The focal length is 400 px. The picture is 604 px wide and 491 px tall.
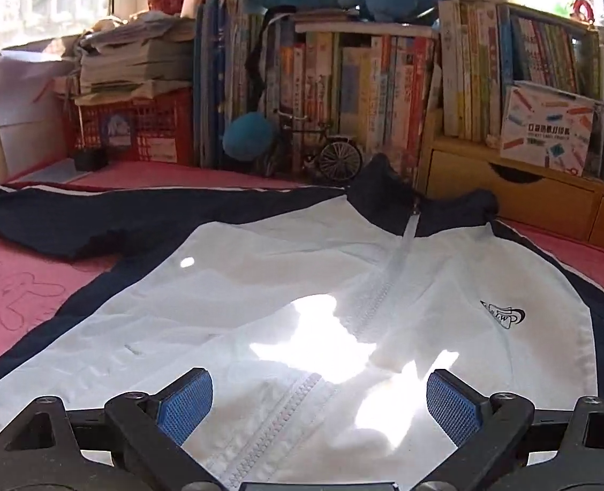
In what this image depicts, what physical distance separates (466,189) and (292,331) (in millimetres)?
342

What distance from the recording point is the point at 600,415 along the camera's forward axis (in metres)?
0.068

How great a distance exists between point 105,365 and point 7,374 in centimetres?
7.7

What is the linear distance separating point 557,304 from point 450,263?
4.30 inches

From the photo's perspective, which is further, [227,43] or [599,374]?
[227,43]

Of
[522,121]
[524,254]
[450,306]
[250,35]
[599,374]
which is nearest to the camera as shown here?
[599,374]

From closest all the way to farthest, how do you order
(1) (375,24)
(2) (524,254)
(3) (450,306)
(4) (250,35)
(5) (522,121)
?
(3) (450,306) → (2) (524,254) → (5) (522,121) → (1) (375,24) → (4) (250,35)

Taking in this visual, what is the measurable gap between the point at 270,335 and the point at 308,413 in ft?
0.238

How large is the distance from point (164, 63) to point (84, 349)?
0.473 metres

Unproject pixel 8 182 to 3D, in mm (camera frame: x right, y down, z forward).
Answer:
(-582, -138, 637)

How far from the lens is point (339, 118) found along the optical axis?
57.9 centimetres

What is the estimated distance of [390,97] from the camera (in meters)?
0.529

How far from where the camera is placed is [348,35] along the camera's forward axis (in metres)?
0.520

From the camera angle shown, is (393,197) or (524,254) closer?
(524,254)

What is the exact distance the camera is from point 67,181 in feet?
2.012

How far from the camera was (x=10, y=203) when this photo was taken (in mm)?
488

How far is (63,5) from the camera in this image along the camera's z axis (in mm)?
657

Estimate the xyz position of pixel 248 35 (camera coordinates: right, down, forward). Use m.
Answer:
(-0.083, -0.317, 0.542)

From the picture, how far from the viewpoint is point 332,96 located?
1.849 feet

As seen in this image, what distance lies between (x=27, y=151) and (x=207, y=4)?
46.9 cm

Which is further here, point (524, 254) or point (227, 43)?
point (227, 43)

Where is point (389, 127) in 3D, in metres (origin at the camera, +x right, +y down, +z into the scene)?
(0.121, -0.169, 0.546)

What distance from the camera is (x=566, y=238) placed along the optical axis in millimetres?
447
